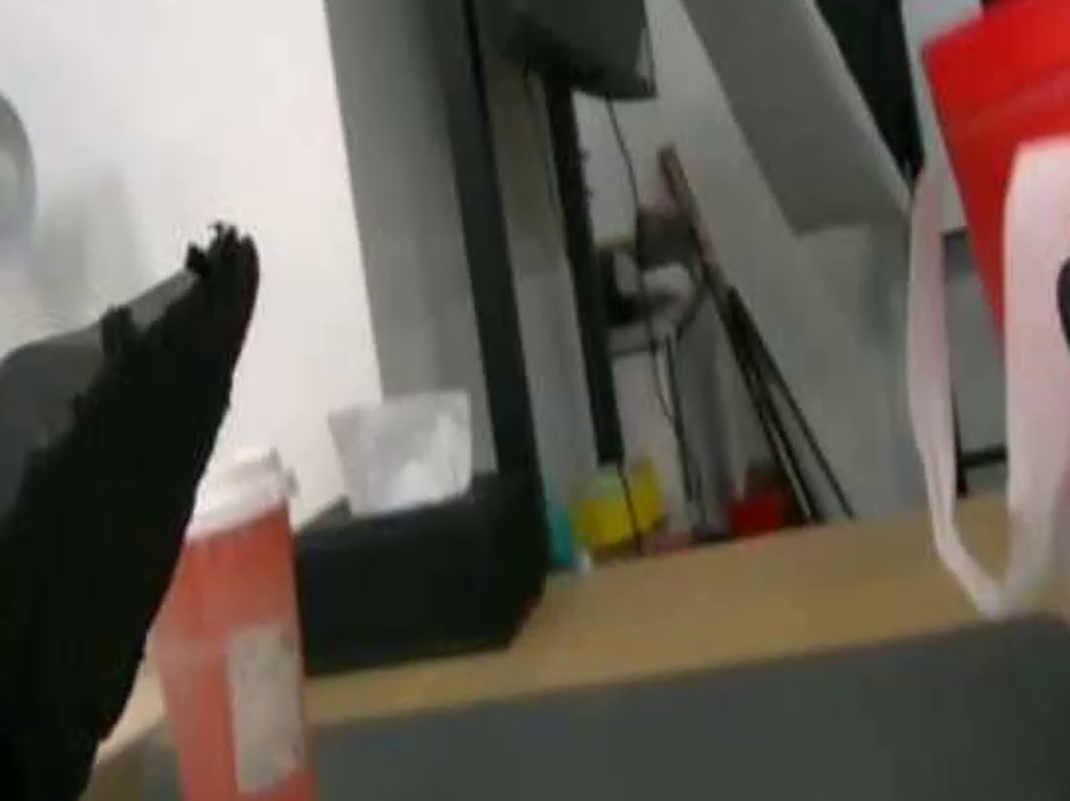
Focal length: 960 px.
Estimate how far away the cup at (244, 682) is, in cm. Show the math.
Actual size ~ 6.7 cm
Edge pixels: (163, 689), (303, 678)
Apparent size = sqrt((303 - 163)**2 + (689 - 678)**2) = 140 px
Distance = focal length * actual size / apparent size = 960 * 6.7 / 140 = 45.9 cm
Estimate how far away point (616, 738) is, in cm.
62.2
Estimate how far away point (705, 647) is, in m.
0.72
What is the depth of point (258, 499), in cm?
48.3
